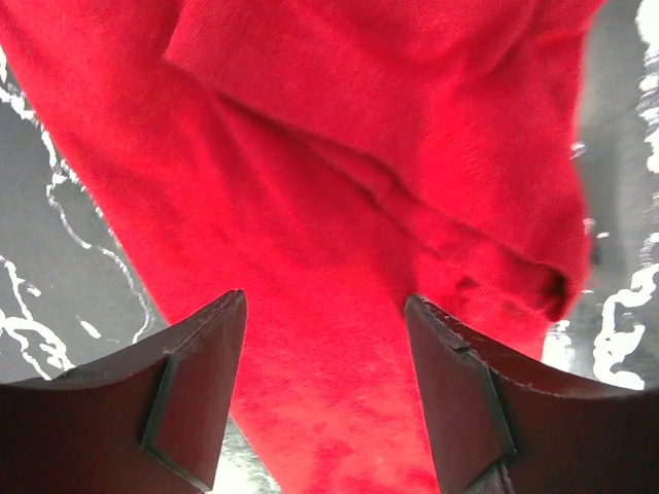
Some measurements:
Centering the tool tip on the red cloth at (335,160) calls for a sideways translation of 3 millimeters right.
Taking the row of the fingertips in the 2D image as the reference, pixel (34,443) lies below it.
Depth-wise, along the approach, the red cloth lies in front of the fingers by 38 millimeters.
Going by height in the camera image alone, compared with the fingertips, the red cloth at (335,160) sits higher.
